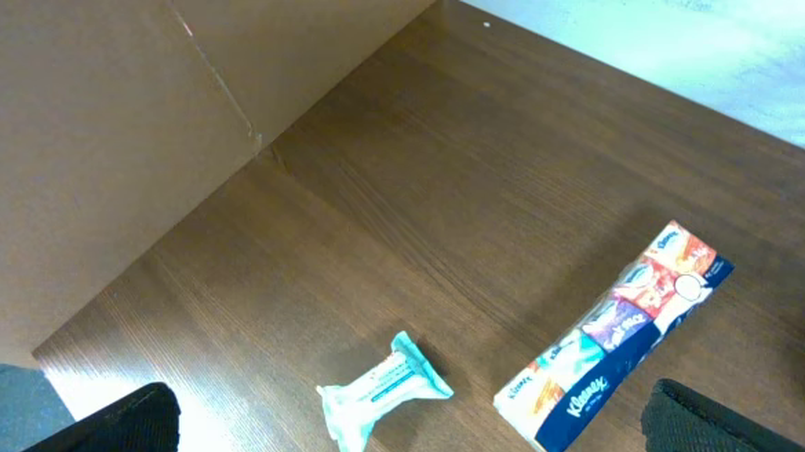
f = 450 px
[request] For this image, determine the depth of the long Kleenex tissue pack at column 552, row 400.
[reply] 15.8 inches
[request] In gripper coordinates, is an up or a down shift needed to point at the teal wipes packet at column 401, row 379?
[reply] down
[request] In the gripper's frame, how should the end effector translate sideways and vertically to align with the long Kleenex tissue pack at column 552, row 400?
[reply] 4.4 inches right; 9.0 inches down
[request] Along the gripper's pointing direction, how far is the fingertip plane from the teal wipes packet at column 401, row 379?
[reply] 10.5 inches
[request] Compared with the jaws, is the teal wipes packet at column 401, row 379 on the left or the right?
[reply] left
